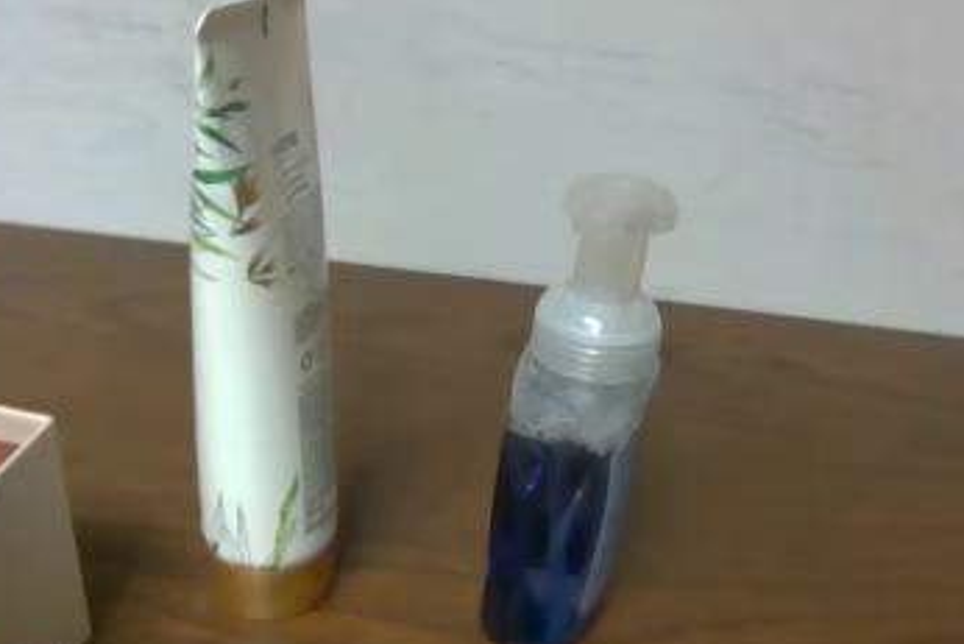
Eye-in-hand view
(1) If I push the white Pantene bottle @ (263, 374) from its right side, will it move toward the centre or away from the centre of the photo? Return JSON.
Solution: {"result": "away from the centre"}
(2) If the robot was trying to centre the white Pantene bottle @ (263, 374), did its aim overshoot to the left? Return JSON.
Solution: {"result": "no"}
